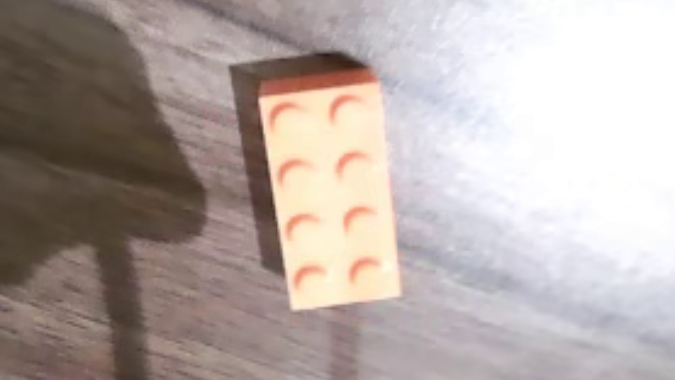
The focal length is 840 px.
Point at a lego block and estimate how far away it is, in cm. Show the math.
Location: (330, 186)
Edge pixels: (316, 76), (348, 303)
Size in pixels = √((348 - 316)² + (303 - 76)²) = 229 px
Physical size ≈ 3.5 cm
Distance = focal length · physical size / size in pixels = 840 · 3.5 / 229 = 12.8 cm
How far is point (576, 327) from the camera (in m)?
0.143
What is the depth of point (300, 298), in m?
0.130
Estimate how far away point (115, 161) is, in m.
0.130
